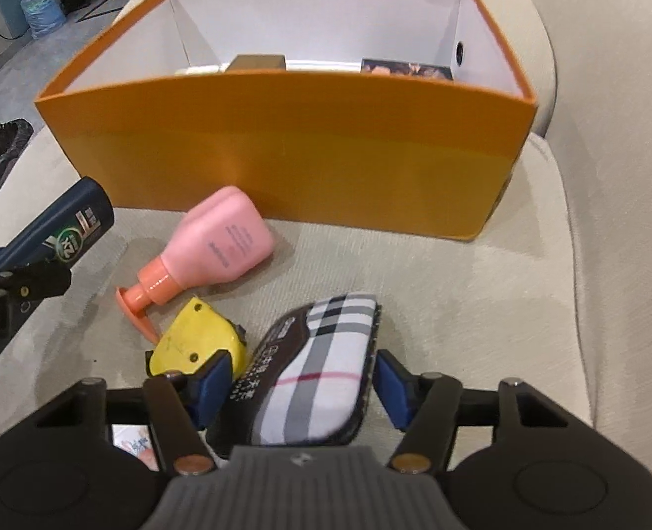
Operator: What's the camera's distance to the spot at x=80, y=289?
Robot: Its depth is about 22.8cm.
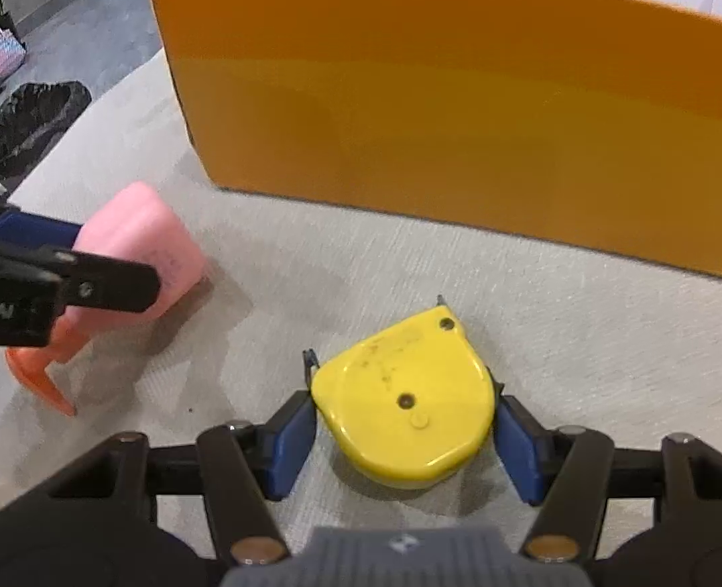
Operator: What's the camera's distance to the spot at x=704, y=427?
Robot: Its depth is about 16.0cm.
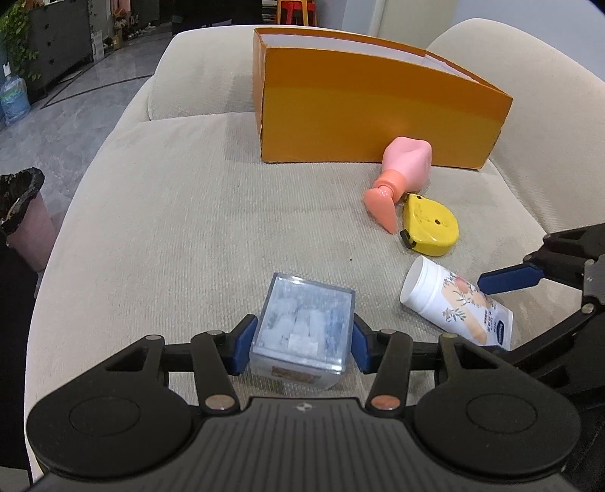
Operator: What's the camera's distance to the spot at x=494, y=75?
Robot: Its depth is about 37.8cm.
